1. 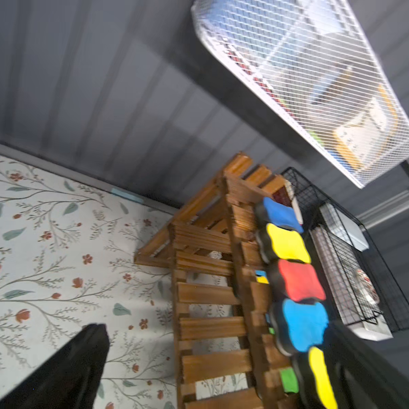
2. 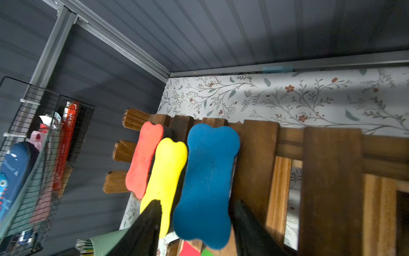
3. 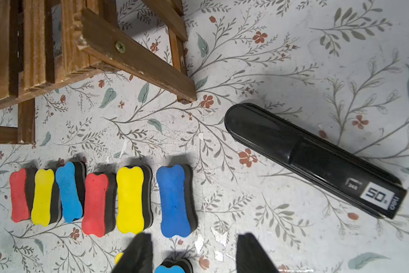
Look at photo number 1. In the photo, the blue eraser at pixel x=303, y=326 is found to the right of the gripper.
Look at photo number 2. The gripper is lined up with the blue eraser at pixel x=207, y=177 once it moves 0.6 cm to the right and 1.5 cm up.
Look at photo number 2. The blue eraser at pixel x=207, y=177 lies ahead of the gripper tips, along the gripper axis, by 1.0 cm.
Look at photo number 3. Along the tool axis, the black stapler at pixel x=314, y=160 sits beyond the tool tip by 8.9 cm.
